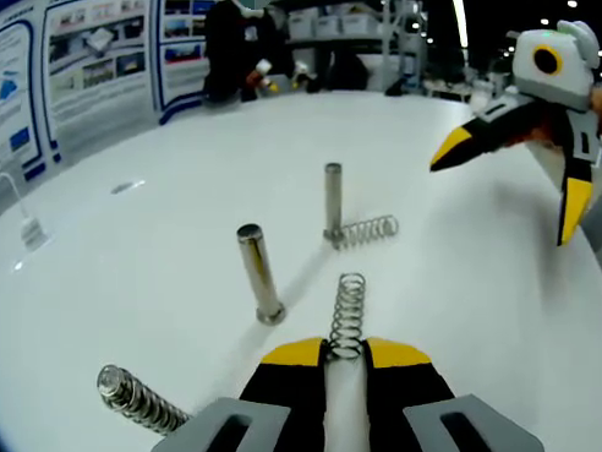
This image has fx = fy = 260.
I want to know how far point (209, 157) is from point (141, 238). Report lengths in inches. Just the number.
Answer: 8.8
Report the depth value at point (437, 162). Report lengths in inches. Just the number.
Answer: 7.4
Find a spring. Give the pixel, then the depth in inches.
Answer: (348, 306), 5.5 inches
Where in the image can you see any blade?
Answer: no blade in this image
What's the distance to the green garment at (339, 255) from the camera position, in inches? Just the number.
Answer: green garment not found
